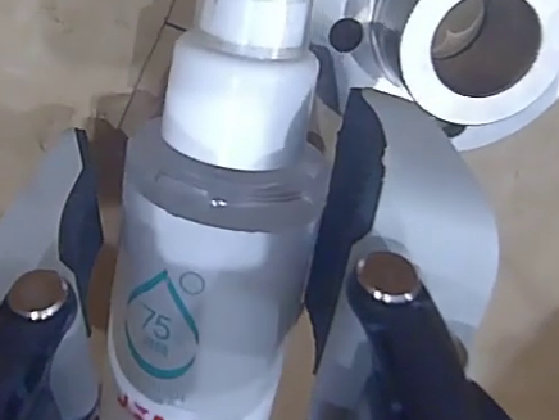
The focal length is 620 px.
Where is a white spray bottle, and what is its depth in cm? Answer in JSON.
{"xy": [225, 180], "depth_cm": 10.1}
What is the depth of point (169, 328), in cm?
10.6
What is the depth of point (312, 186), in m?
0.105
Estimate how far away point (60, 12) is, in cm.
12.0
